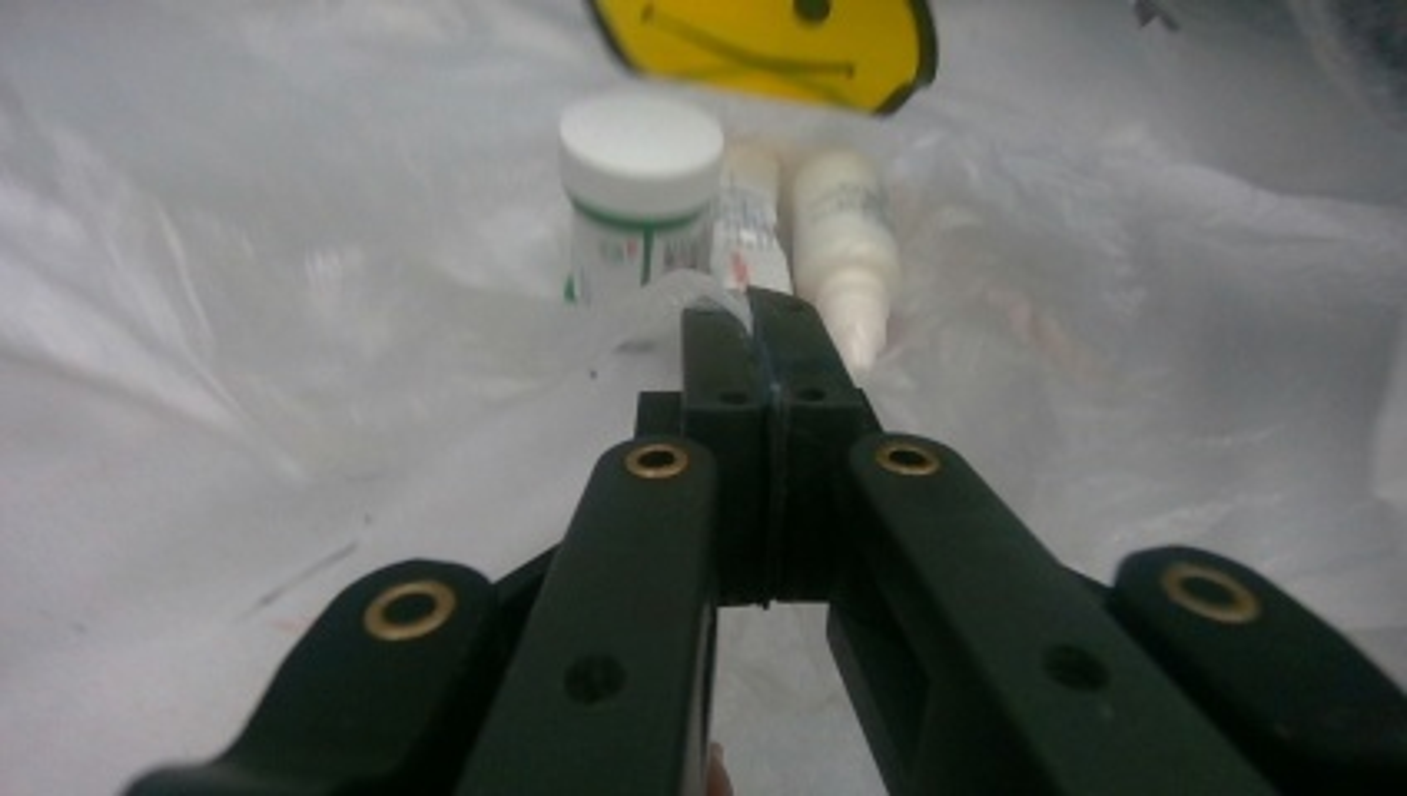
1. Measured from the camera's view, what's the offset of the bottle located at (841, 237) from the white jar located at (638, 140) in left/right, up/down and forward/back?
6.2cm to the right; 1.5cm down; 4.5cm forward
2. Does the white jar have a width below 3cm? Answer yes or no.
no
